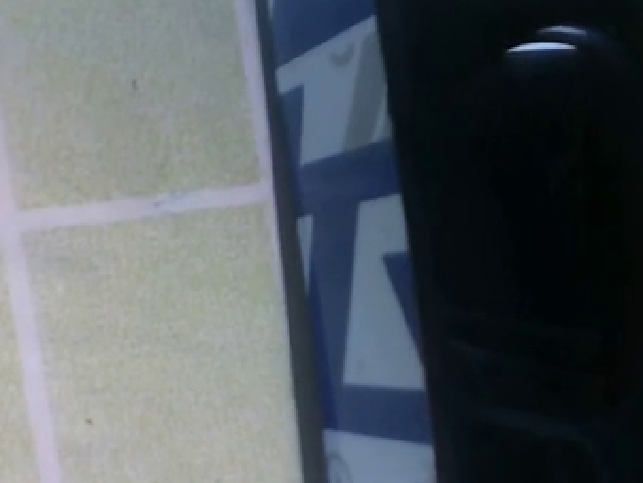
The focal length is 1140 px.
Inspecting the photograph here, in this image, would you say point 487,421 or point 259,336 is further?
point 259,336

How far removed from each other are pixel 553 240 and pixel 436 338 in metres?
0.029

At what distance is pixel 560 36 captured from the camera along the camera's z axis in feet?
0.540

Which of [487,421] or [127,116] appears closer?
[487,421]

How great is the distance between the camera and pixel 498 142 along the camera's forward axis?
0.161 metres

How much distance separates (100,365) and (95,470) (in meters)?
0.015

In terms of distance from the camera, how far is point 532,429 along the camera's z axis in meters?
0.147

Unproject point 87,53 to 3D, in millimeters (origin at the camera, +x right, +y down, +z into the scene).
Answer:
(-33, -27, 169)

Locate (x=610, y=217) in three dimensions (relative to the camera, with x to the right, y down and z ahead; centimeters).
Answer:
(4.2, -0.3, 16.4)

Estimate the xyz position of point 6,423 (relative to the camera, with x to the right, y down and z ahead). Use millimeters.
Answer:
(-43, 25, 160)

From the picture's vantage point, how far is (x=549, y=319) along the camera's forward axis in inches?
6.20

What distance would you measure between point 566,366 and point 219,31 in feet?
0.240

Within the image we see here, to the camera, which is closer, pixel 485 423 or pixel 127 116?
pixel 485 423

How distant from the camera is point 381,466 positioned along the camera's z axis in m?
0.153

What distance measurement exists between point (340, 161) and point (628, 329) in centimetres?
4.7

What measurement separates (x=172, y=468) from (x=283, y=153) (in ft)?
0.167

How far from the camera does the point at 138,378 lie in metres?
0.168

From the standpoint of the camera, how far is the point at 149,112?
0.565 feet

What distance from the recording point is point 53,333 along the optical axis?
163 millimetres

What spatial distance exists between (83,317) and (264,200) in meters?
0.033

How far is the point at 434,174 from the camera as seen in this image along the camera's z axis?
15.6 cm
